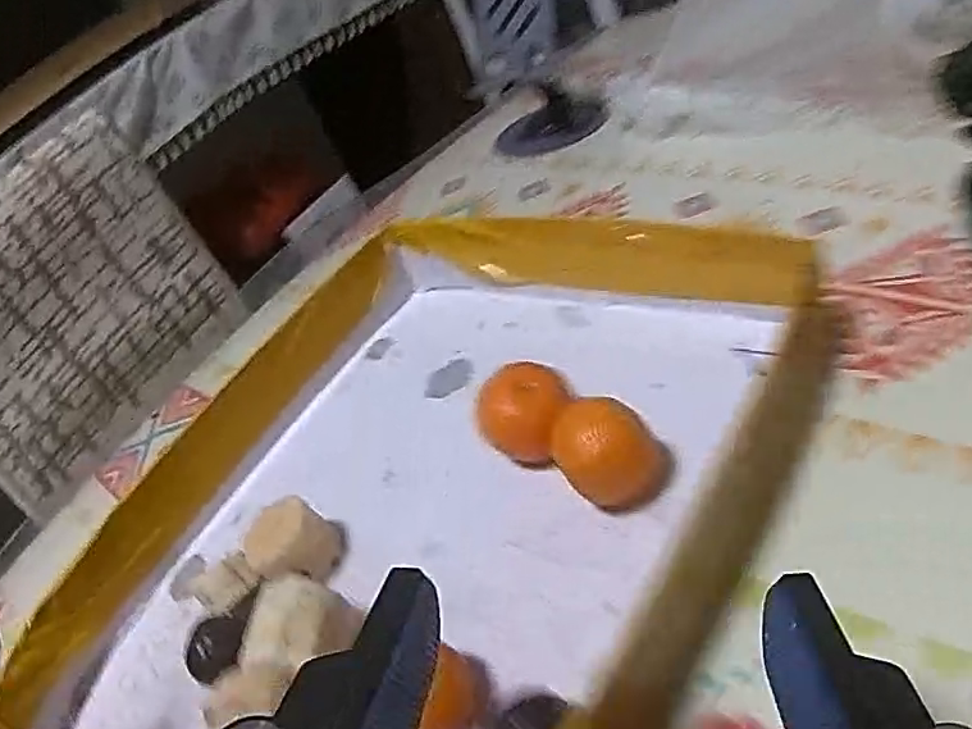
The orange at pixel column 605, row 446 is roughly 4cm across.
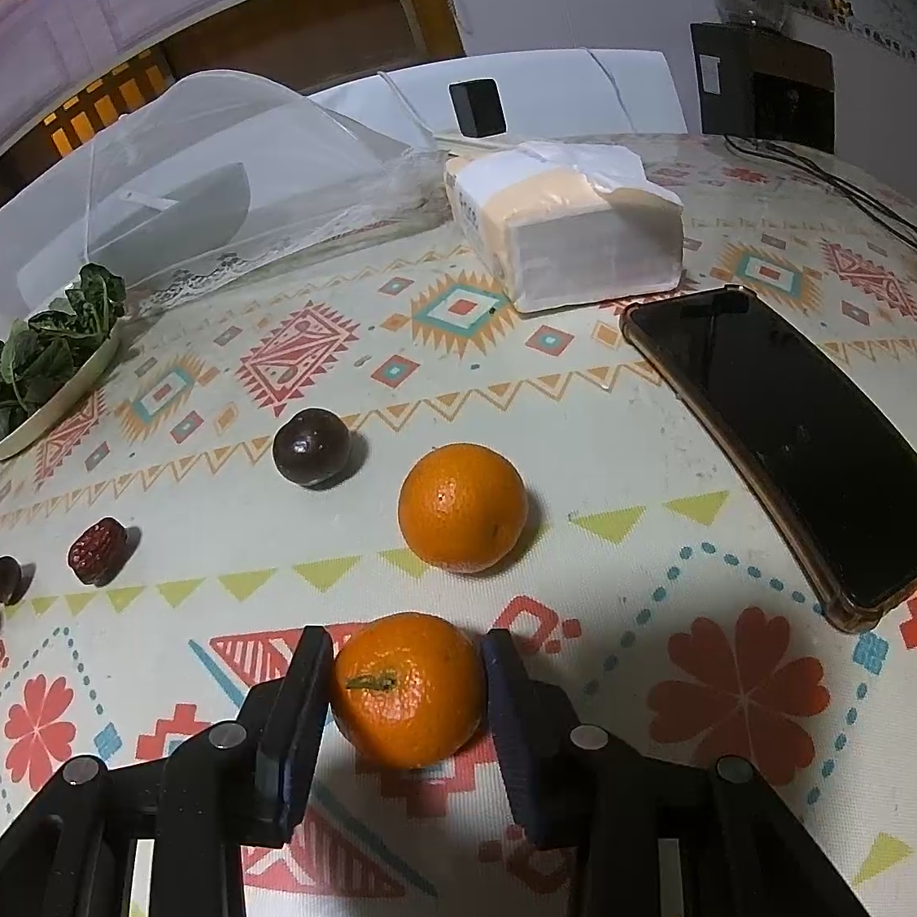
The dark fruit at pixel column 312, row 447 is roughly 3cm across.
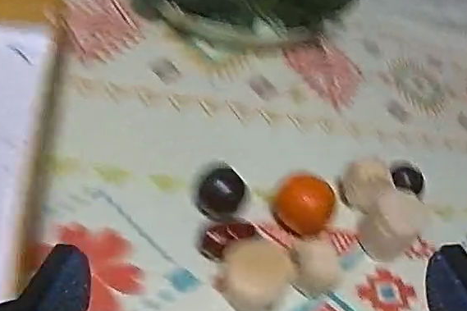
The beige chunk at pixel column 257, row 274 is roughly 3cm across.
